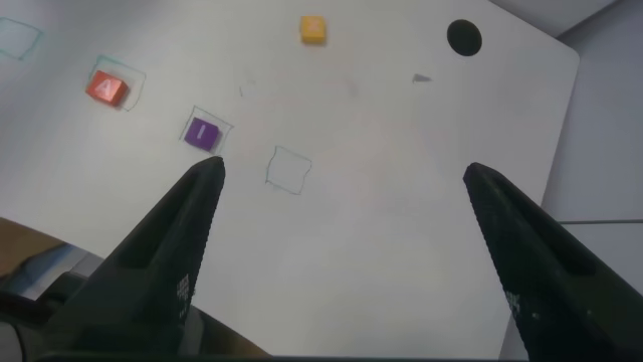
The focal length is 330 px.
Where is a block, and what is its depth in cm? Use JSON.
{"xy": [105, 88], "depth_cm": 36.6}
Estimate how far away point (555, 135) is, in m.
0.498
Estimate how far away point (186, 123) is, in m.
0.394
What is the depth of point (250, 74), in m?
0.417
